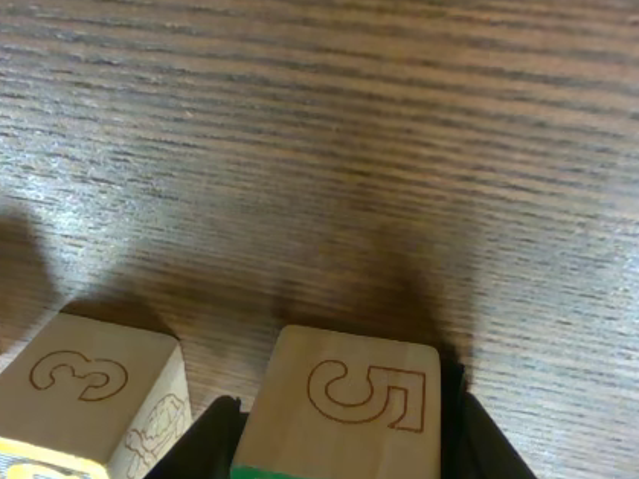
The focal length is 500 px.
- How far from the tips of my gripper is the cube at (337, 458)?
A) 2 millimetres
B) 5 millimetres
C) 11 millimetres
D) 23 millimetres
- D)
